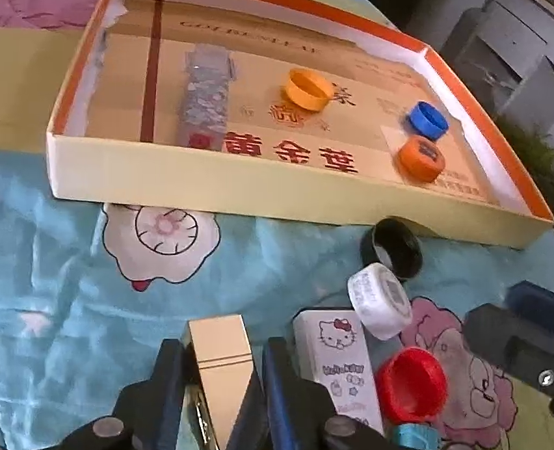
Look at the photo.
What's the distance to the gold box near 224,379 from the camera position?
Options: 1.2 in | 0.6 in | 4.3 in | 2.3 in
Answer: 4.3 in
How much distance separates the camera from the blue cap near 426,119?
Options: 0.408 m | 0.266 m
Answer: 0.266 m
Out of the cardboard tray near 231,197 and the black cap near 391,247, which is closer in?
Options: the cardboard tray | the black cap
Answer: the cardboard tray
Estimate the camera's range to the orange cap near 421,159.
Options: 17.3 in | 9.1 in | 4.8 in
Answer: 9.1 in
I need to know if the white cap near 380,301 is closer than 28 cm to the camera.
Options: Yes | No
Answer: Yes
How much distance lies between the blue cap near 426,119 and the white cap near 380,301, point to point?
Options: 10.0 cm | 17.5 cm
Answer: 17.5 cm
